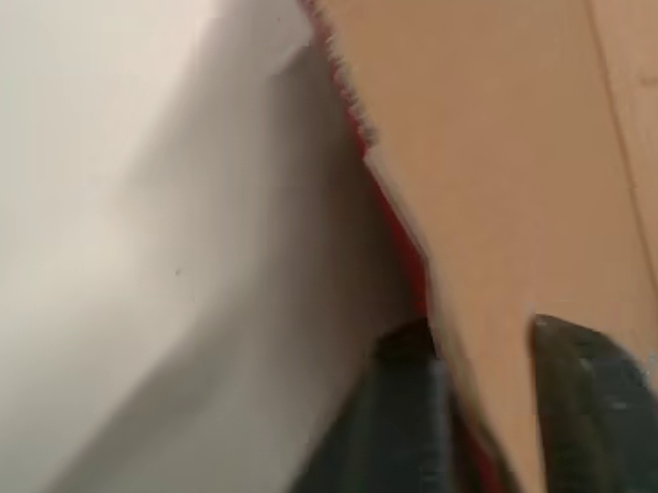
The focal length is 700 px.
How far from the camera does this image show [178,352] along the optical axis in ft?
0.34

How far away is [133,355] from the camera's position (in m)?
0.10

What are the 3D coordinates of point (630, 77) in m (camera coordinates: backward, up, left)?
(-0.300, 0.076, -0.135)

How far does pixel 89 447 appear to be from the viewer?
9.3cm

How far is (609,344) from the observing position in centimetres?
8.1

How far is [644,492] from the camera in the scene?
0.191 feet

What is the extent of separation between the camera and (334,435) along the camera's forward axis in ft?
0.24

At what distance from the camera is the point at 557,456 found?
74mm

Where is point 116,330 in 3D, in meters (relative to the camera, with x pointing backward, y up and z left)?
(-0.098, -0.012, 0.028)

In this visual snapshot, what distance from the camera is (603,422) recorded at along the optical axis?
6.6 centimetres

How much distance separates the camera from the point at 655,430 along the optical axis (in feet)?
0.21

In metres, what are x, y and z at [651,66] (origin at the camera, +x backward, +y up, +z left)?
(-0.319, 0.087, -0.154)
